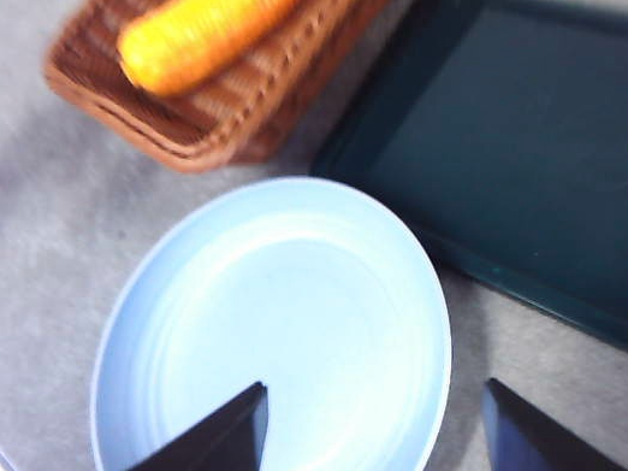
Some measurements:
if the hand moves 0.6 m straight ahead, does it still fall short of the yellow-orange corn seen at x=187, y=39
no
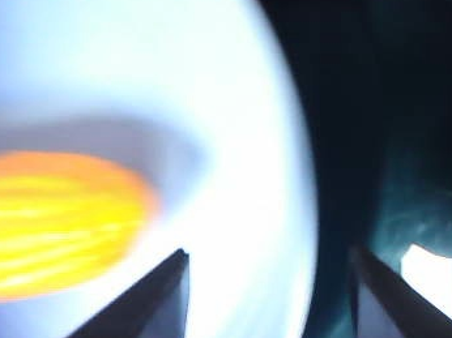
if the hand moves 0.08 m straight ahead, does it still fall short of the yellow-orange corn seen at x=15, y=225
no
